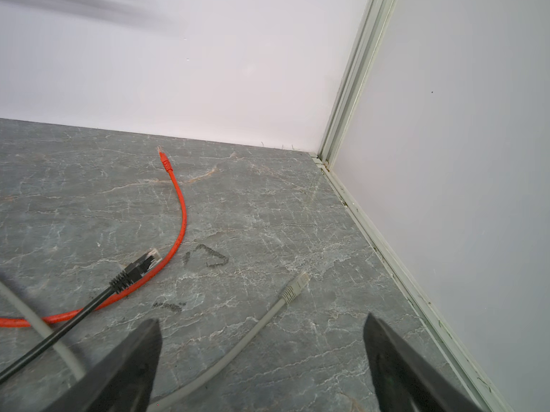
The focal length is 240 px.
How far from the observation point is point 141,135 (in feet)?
1.467

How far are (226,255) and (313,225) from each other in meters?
0.140

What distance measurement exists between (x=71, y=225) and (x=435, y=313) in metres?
0.471

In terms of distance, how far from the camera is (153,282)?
23.5 cm

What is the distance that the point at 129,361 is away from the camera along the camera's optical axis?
7.9cm

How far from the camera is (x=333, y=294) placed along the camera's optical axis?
27.7cm

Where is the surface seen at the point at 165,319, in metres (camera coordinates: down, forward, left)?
(0.094, 0.213, 0.097)

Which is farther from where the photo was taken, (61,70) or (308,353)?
(61,70)

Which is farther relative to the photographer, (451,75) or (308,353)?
(451,75)

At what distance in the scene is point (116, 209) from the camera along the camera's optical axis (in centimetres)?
29.4

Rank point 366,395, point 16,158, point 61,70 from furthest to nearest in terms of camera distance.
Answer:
1. point 61,70
2. point 16,158
3. point 366,395

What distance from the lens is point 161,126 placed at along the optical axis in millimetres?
480

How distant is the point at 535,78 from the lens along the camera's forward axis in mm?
257

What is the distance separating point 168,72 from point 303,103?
0.285 meters

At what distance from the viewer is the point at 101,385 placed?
6.9 centimetres

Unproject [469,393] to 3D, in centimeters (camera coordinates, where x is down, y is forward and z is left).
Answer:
(15.4, 22.9, -17.0)

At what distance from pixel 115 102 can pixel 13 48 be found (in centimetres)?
15.4
